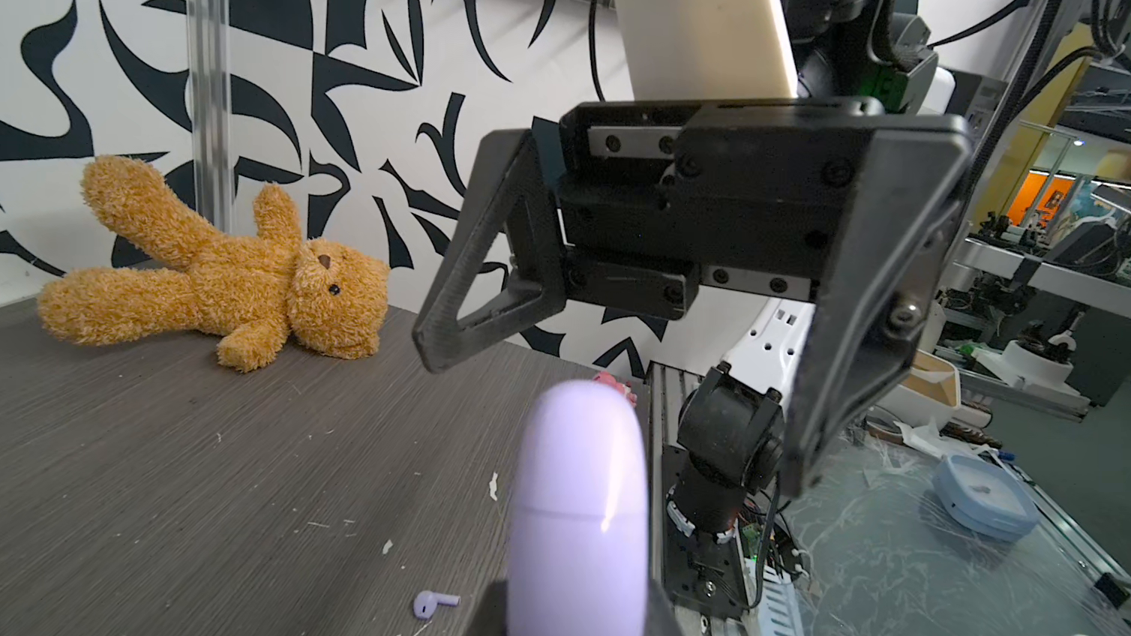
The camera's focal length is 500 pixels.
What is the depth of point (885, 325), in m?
0.133
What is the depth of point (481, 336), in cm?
15.6
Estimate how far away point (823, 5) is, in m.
0.179
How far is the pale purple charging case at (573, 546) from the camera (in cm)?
6.9
